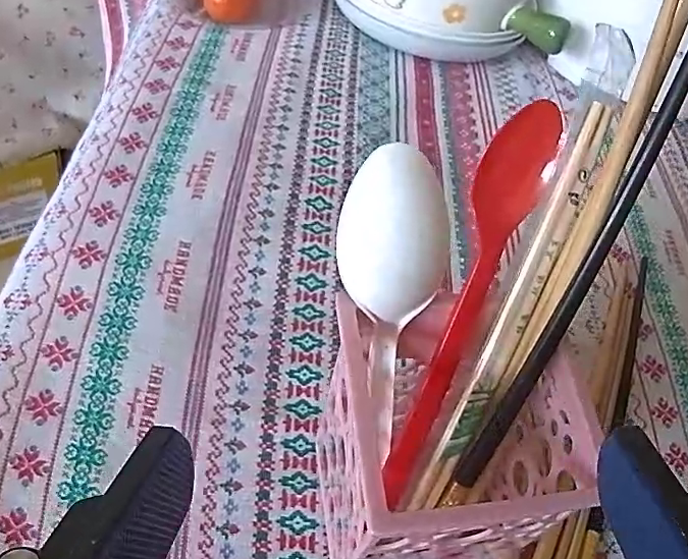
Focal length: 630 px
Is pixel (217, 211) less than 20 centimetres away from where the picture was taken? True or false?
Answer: false
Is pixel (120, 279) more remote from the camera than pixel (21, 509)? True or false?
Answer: true
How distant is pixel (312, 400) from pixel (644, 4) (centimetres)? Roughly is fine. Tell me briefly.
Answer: The 3D distance between pixel (644, 4) and pixel (312, 400) comes to 38 centimetres.
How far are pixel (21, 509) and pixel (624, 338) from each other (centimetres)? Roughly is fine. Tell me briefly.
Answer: The distance of pixel (21, 509) from pixel (624, 338) is about 32 centimetres.
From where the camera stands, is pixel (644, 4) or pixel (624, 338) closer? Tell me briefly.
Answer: Between pixel (644, 4) and pixel (624, 338), the one more in the foreground is pixel (624, 338).
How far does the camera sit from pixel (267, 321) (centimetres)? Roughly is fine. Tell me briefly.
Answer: The camera sees pixel (267, 321) at a depth of 31 centimetres.
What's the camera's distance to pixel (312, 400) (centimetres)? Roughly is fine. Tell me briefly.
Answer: The z-distance from the camera to pixel (312, 400) is 29 centimetres.
